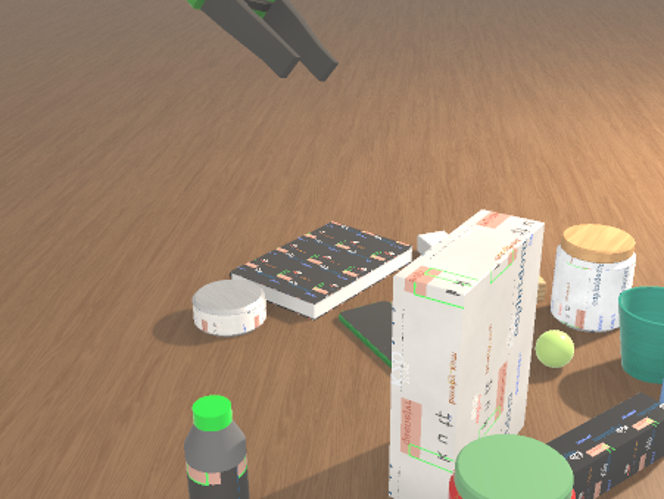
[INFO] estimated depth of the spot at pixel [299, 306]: 1017mm
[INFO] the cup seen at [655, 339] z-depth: 848mm
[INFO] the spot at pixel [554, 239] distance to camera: 1210mm
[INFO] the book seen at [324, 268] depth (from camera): 1082mm
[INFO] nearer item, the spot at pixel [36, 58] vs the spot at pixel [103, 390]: the spot at pixel [103, 390]
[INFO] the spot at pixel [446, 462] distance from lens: 675mm
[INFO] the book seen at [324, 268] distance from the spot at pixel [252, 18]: 485mm
